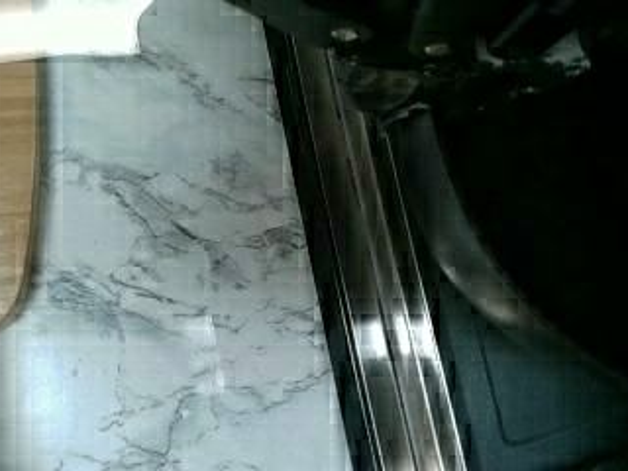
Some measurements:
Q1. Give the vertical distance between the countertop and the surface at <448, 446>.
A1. It's 46 millimetres up.

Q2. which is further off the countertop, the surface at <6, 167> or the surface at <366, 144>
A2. It's the surface at <366, 144>.

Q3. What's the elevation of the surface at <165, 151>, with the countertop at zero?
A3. It's 0 millimetres up.

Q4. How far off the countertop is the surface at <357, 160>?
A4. Its height is 40 millimetres.

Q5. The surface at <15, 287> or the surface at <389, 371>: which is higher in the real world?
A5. The surface at <389, 371> is higher.

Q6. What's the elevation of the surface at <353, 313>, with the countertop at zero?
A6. It's 37 millimetres up.

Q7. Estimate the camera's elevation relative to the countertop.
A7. The camera is at 248 millimetres.

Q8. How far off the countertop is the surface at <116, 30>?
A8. Its height is 0 millimetres.

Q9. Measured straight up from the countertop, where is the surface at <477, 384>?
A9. Its height is 33 millimetres.

